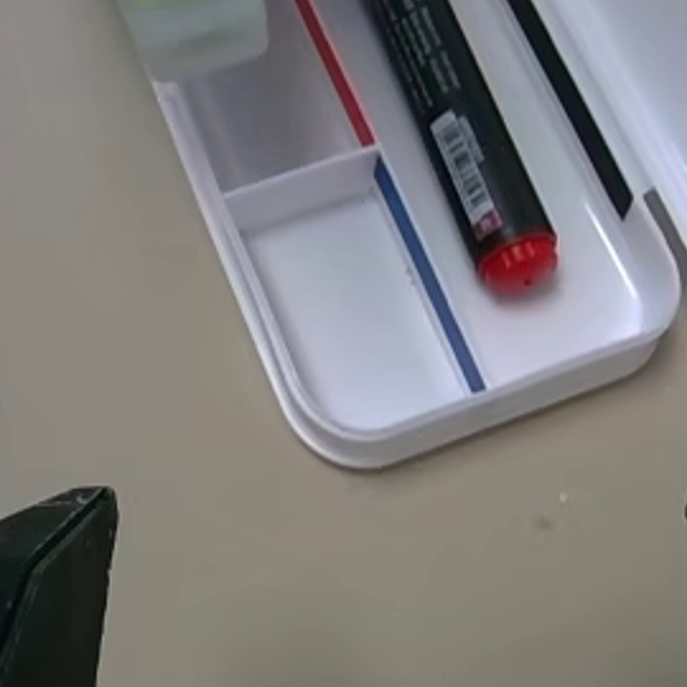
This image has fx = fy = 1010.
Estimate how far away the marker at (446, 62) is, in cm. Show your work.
Physical size ~ 1.7 cm
Edges: (401, 82), (471, 52)
Size in pixels = sqrt((471 - 401)**2 + (82 - 52)**2) = 76 px
Depth = focal length * physical size / size in pixels = 1010 * 1.7 / 76 = 22.6 cm
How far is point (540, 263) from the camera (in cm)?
21.2
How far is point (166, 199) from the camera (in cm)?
22.7
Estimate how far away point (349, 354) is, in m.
0.215
